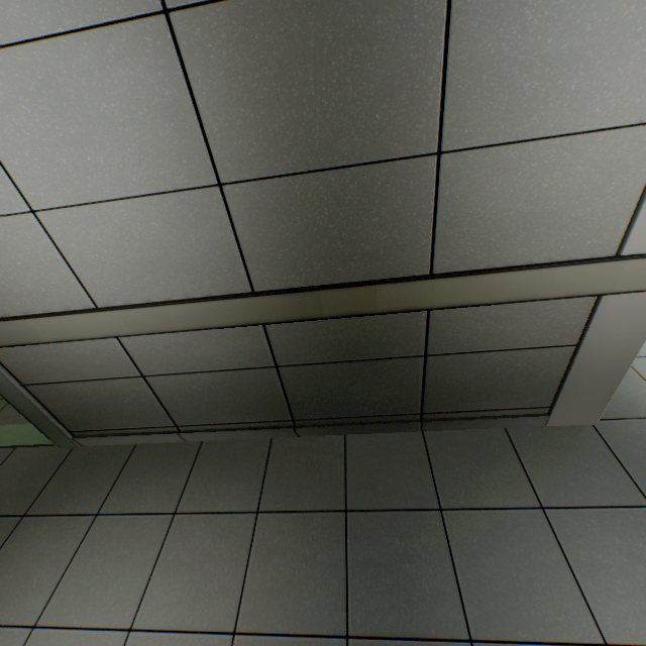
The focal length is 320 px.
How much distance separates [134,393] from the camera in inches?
79.4

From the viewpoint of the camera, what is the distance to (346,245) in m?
1.37

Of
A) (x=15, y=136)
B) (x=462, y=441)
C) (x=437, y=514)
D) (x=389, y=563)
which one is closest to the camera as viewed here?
(x=15, y=136)

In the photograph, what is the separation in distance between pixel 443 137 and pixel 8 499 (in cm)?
321

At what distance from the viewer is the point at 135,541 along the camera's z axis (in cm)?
179

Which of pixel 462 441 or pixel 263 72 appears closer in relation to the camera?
pixel 263 72

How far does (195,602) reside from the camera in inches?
60.5

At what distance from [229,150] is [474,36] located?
845 millimetres

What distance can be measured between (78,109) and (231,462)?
193cm

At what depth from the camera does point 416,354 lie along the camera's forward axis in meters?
1.72

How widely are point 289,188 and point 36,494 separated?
8.35 feet

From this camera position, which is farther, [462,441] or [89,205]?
[462,441]

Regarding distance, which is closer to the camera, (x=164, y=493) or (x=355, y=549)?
(x=355, y=549)

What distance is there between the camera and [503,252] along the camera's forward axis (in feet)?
4.44

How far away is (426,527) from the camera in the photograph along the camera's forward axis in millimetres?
1648

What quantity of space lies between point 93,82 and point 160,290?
0.80 m

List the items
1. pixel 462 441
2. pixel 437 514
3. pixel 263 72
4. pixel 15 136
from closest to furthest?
pixel 263 72
pixel 15 136
pixel 437 514
pixel 462 441

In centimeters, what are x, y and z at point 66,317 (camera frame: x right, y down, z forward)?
(-128, -3, 161)

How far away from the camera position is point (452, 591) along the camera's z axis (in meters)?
1.43

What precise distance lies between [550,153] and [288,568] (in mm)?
2095

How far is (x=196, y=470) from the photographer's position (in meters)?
2.09

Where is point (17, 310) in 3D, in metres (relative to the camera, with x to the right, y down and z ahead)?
(-1.57, -0.06, 1.66)

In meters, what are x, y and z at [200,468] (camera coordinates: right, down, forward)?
(-0.79, 0.95, 2.09)
